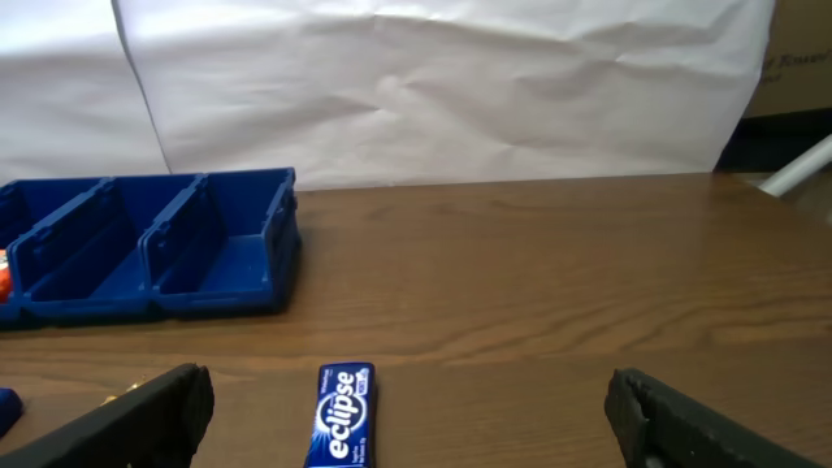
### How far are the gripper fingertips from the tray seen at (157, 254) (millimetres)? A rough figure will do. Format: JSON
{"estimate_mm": 329}

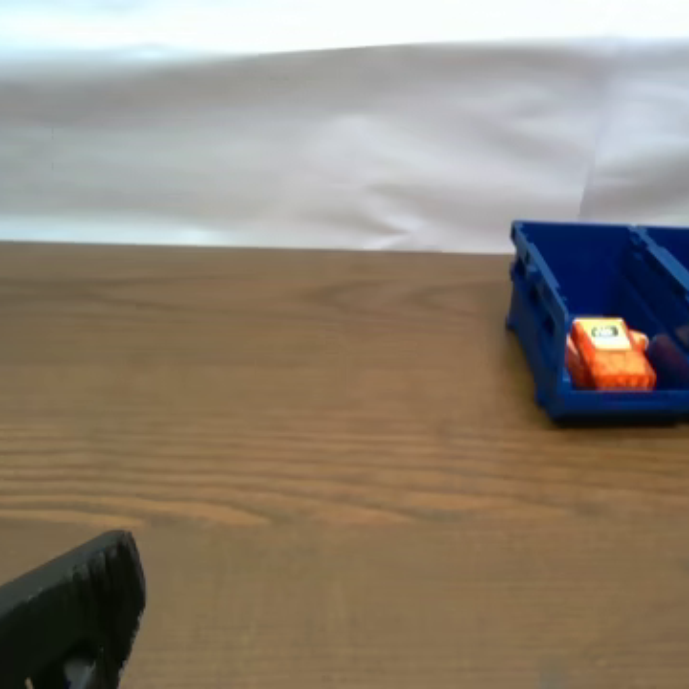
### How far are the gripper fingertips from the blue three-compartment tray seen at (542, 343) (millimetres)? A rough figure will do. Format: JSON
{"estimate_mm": 320}

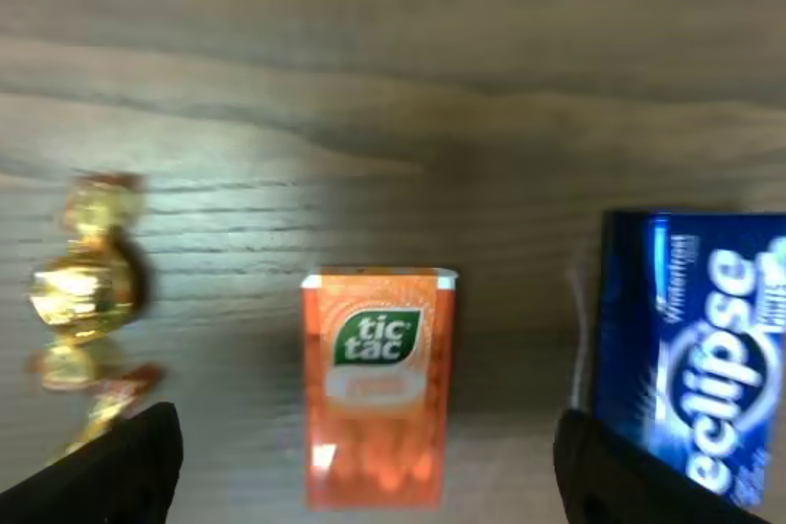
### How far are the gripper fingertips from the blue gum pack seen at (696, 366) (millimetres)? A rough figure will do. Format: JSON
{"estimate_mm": 87}

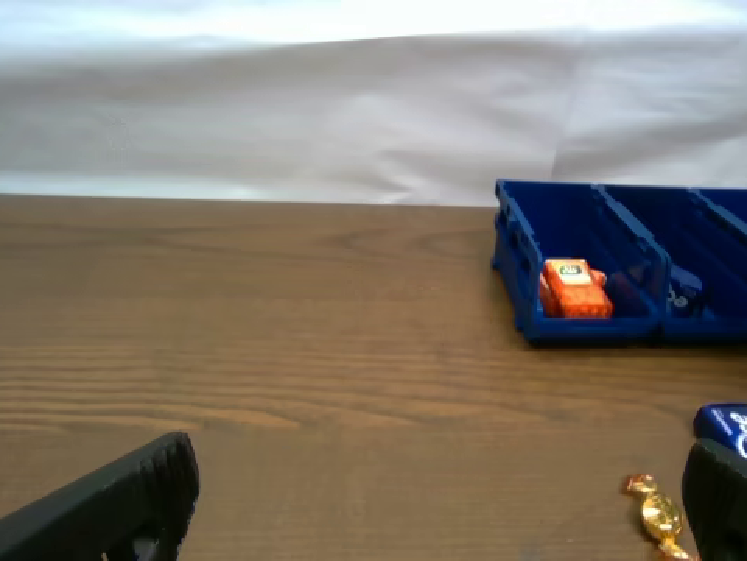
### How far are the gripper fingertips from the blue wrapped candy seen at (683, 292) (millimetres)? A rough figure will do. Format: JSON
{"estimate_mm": 400}

